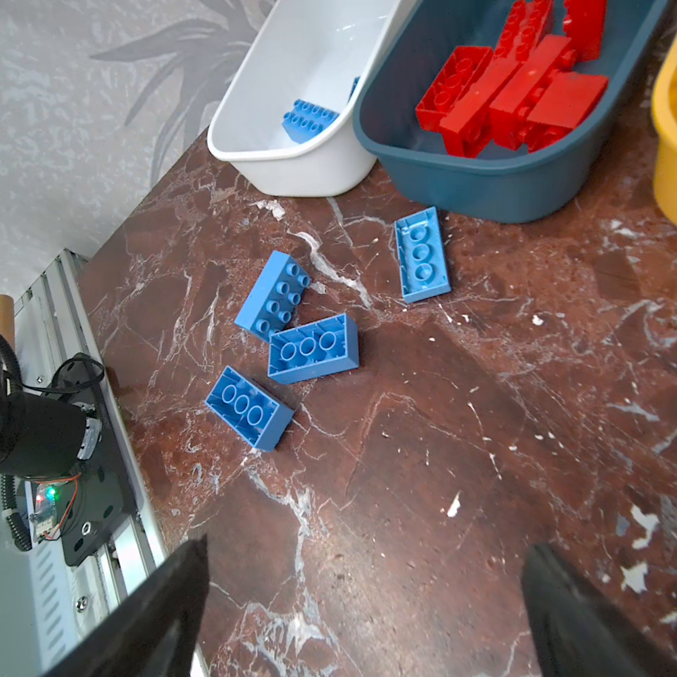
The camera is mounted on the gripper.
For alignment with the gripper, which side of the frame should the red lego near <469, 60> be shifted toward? Left.
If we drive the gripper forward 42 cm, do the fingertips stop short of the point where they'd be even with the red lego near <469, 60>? No.
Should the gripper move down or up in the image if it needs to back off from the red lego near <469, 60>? Down.
